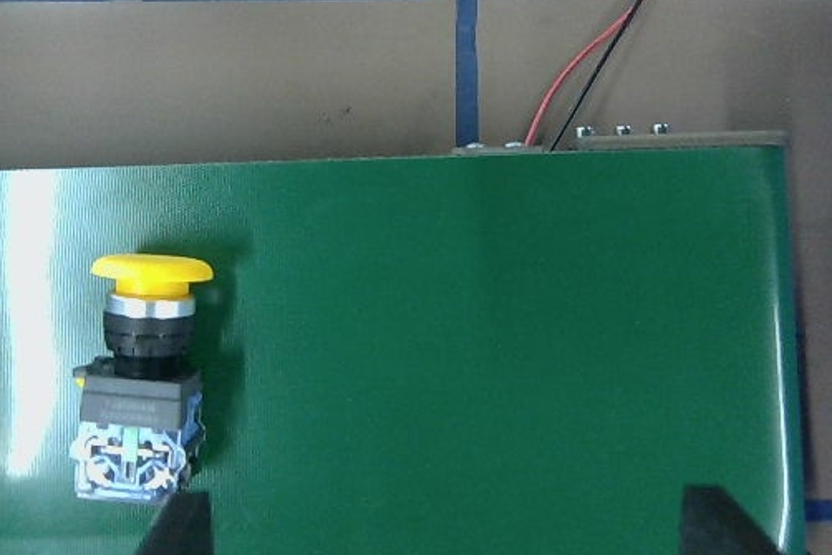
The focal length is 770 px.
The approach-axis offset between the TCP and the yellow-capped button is 109 millimeters.
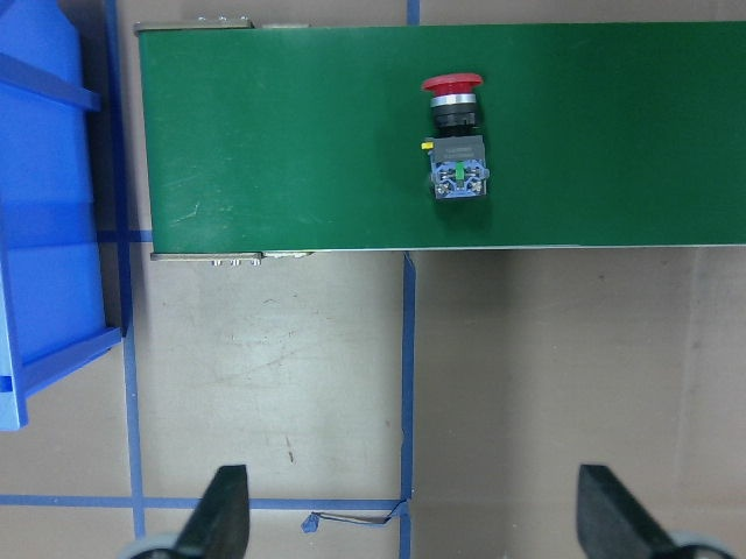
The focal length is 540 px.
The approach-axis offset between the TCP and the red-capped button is 223 millimeters.
